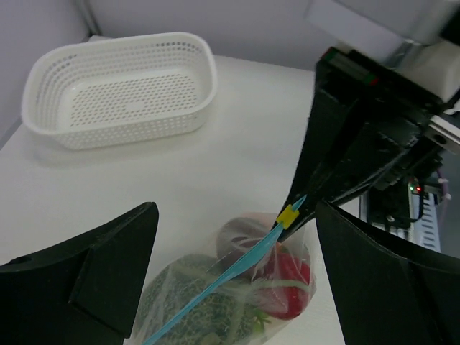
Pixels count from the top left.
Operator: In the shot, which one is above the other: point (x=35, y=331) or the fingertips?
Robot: the fingertips
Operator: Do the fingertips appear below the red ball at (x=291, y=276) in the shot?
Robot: no
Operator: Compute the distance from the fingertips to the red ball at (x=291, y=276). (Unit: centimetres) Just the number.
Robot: 14.7
